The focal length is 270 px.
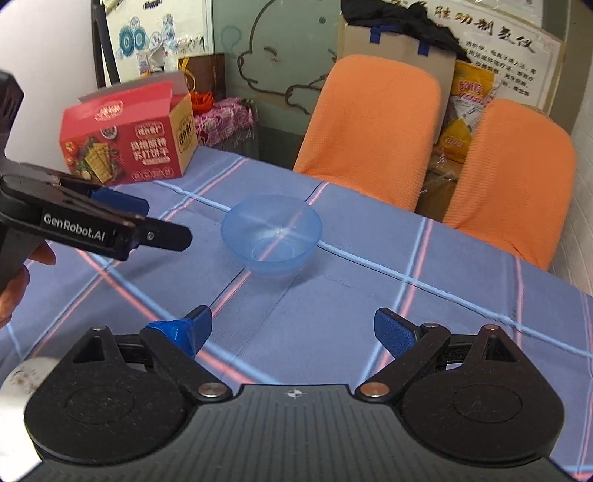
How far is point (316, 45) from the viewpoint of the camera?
1079 mm

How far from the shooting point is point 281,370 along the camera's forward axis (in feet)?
0.682

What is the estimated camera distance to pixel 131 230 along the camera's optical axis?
12.2cm

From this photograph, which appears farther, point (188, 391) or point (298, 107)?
point (298, 107)

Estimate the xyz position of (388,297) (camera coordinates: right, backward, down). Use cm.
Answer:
(9.1, -25.9, 5.4)

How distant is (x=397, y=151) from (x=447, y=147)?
405 mm

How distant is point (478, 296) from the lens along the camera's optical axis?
0.255m

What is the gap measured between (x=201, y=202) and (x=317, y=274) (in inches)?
7.43

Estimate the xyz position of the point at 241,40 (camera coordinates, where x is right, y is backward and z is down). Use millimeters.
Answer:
(-301, -1218, -1119)

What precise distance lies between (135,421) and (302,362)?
0.618 feet

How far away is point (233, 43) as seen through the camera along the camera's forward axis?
125.0cm

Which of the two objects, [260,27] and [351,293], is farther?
[260,27]

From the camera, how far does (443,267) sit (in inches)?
11.23

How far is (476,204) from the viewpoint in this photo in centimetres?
64.1

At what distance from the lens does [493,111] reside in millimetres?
530

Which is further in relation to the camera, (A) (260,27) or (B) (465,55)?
(A) (260,27)

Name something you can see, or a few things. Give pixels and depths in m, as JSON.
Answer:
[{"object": "red cracker box", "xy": [130, 135], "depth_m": 0.344}]

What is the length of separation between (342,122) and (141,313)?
0.708 metres
